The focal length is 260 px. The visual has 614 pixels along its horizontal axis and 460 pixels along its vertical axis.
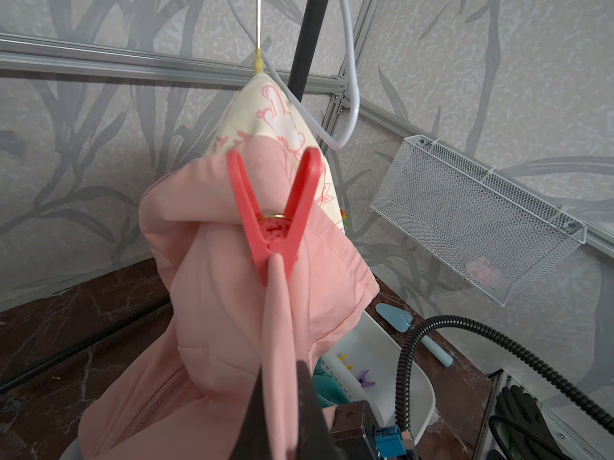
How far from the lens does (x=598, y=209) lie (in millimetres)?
512

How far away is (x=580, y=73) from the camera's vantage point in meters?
0.479

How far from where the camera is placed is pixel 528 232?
1.793ft

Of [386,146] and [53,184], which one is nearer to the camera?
[53,184]

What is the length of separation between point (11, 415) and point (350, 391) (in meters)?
0.494

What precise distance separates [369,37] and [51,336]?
0.914m

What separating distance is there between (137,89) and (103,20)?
91 mm

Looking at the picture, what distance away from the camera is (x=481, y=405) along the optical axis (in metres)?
0.601

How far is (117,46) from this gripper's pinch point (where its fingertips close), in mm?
487

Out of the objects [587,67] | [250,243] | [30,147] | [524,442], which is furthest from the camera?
[524,442]

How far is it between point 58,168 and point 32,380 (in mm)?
312

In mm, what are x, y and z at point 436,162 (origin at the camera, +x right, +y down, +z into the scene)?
(299, -147, 620)

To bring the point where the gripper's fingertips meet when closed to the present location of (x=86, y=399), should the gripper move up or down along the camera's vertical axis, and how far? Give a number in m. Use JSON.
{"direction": "down", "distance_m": 0.194}

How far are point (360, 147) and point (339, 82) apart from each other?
18.0cm

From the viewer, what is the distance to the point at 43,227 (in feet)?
1.391

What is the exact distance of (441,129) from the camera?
0.639m

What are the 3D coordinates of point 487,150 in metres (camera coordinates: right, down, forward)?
(0.396, -0.165, 0.593)

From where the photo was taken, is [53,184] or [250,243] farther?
[53,184]

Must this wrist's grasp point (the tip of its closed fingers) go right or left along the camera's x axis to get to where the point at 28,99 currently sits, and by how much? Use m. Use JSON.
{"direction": "left", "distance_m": 0.371}

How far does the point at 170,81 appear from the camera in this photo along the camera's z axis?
0.440 metres

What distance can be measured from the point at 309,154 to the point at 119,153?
496mm

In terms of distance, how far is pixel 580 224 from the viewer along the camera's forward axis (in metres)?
0.501

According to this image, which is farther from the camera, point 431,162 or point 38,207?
point 431,162

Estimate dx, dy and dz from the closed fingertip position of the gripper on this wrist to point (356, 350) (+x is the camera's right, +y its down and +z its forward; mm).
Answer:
(114, 203, 492)

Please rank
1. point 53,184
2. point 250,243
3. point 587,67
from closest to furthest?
1. point 250,243
2. point 53,184
3. point 587,67

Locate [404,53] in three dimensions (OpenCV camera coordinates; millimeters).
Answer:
(235, -403, 643)

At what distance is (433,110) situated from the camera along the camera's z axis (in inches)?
25.17
